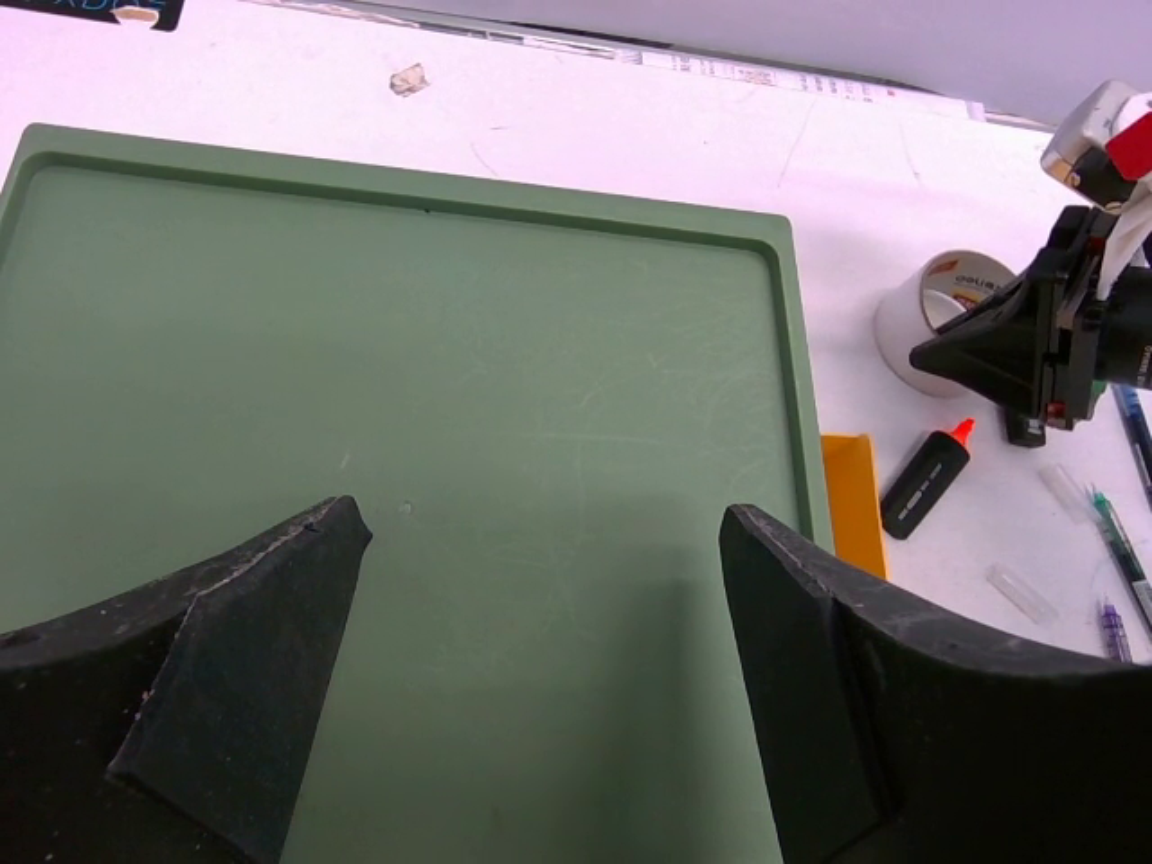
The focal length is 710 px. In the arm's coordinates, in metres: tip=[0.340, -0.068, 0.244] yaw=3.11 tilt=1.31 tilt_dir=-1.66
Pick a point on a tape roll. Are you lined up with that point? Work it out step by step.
Tape roll: pixel (954, 283)
Where the gripper would land if it went straight down: (527, 534)
Gap right in the picture ≈ 0.307 m
Gap up in the picture ≈ 0.237 m
Picture right, in the arm's axes = (cos(yaw), sin(yaw)) = (cos(3.11), sin(3.11)) = (-1.000, 0.032)
Picture up, in the arm's axes = (-sin(yaw), cos(yaw)) = (-0.032, -1.000)
Move = gap right * picture right + gap up * picture up = 0.307 * (-1.000, 0.032) + 0.237 * (-0.032, -1.000) = (-0.315, -0.227) m
Target = tip + move = (0.340, -0.068) + (-0.315, -0.227) = (0.025, -0.295) m
Distance to move = sqrt((-0.315)^2 + (-0.227)^2) = 0.388 m
Lined up (within 0.02 m)? 0.388 >= 0.02, so no
